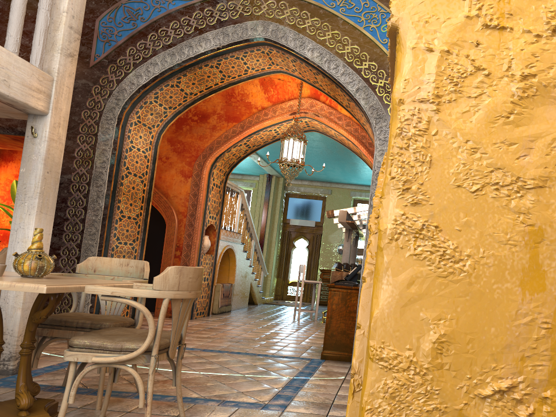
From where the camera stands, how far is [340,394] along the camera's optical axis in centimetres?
480

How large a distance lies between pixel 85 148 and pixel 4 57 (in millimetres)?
2890

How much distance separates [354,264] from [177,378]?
26.2 ft

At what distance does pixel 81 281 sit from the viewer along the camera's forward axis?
3.76 meters

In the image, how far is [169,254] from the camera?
1069cm

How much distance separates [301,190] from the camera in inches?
719

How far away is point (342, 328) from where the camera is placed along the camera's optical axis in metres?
6.67

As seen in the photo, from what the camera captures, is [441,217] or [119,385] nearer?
[441,217]

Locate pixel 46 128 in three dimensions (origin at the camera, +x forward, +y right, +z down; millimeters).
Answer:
(5443, -2147, -740)

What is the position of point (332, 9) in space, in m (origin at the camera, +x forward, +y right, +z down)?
(7.22, 0.73, -2.82)

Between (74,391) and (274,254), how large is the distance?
47.7ft

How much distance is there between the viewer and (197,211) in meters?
10.6

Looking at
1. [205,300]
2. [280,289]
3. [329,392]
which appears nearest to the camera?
[329,392]

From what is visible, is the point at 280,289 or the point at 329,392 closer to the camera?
the point at 329,392

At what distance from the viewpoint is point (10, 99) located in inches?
199

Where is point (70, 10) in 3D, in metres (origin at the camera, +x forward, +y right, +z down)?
(5.62, -1.98, -1.92)

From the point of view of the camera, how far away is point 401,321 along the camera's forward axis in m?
0.91

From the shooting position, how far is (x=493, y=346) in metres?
0.87

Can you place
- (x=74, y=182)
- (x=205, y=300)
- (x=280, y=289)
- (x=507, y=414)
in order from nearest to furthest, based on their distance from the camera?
(x=507, y=414)
(x=74, y=182)
(x=205, y=300)
(x=280, y=289)

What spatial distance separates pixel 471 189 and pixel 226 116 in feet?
33.5

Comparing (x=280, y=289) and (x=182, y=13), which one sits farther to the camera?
(x=280, y=289)

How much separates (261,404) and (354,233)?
958 centimetres

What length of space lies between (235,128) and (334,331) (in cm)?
549
